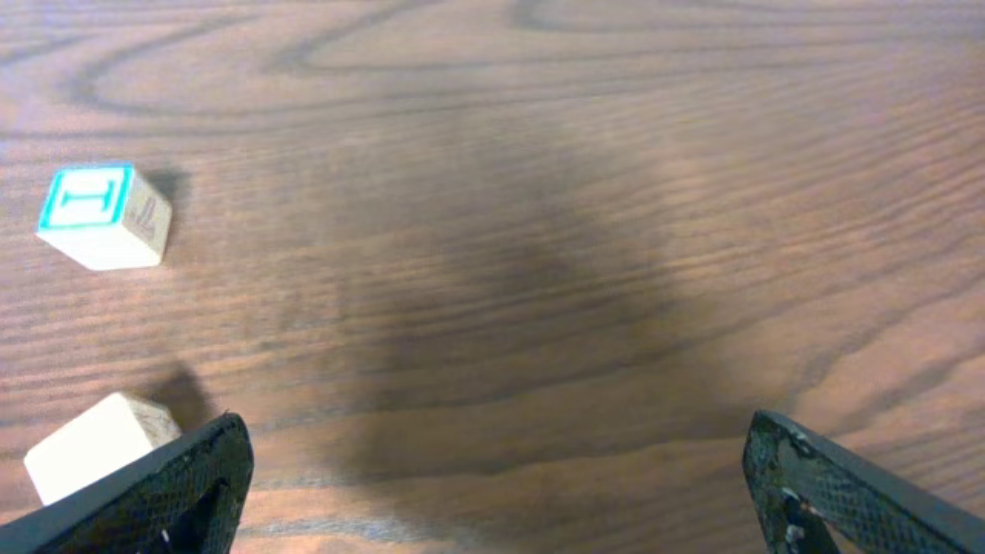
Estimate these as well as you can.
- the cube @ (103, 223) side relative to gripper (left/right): Left
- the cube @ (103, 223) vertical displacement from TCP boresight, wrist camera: 1cm up
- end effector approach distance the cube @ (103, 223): 10cm
